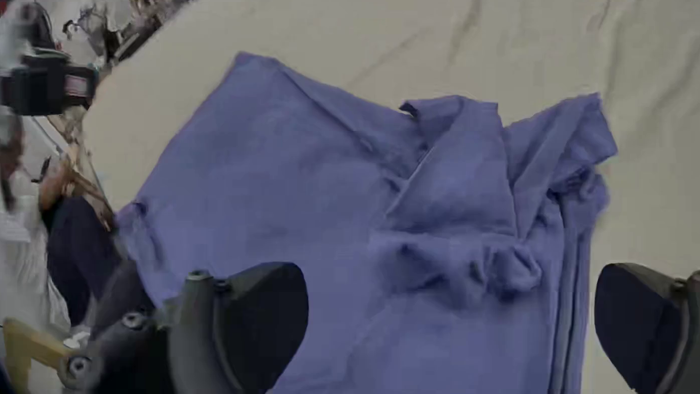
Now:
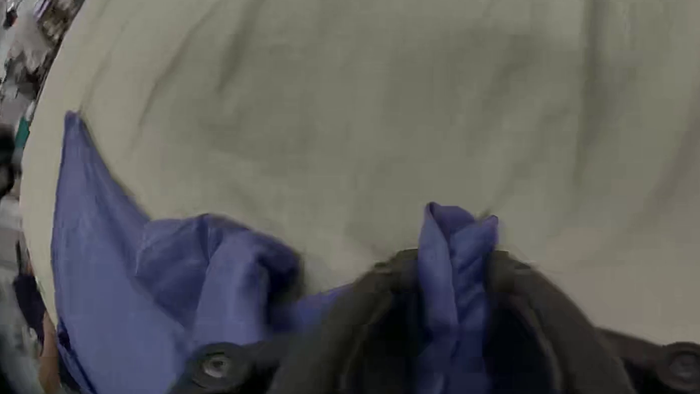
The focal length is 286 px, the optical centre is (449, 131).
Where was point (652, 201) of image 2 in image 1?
[634, 125]
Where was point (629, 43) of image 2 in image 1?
[627, 77]
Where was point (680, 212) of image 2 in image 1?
[648, 132]
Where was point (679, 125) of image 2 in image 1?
[647, 105]
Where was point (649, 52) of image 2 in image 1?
[636, 81]
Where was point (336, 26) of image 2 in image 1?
[509, 55]
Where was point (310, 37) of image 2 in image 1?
[498, 57]
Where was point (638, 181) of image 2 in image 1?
[627, 117]
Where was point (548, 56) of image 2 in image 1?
[592, 77]
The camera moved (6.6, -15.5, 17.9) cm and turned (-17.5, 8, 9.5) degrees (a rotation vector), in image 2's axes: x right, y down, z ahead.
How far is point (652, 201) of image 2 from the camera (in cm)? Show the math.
Match in image 1: (634, 125)
Lens distortion: too large to triangulate
Estimated depth ≈ 10.4 cm
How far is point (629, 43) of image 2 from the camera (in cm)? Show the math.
Match in image 1: (627, 77)
Lens distortion: too large to triangulate
Estimated depth ≈ 13.4 cm
